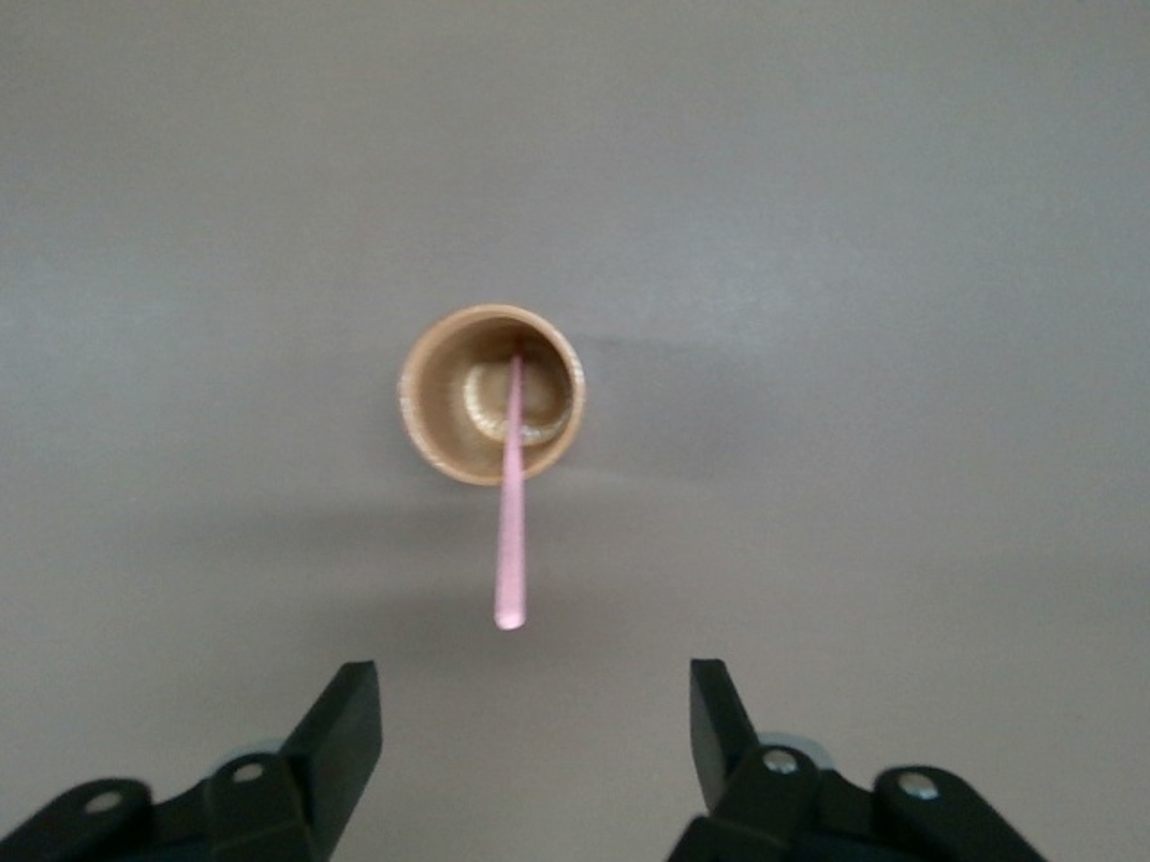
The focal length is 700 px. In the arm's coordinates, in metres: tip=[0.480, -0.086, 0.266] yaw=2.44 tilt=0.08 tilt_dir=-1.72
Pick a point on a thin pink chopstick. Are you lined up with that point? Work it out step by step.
Thin pink chopstick: pixel (513, 566)
Going straight down, the gripper lands at: (577, 509)
Gap right in the image ≈ -0.017 m
Gap up in the image ≈ 0.006 m, after correcting for the viewing angle (in raw pixels, the point is below the landing spot)
Image right, in the arm's axes = (cos(yaw), sin(yaw)) = (cos(2.44), sin(2.44)) = (-0.764, 0.645)
Image up, in the arm's axes = (-sin(yaw), cos(yaw)) = (-0.645, -0.764)
Move = gap right × image right + gap up × image up = -0.017 × (-0.764, 0.645) + 0.006 × (-0.645, -0.764) = (0.009, -0.016) m
New position = tip + move = (0.480, -0.086) + (0.009, -0.016) = (0.489, -0.102) m
Distance to move = √(0.009² + (-0.016)²) = 0.018 m
Lined up (within 0.02 m)? 0.018 < 0.02, so yes
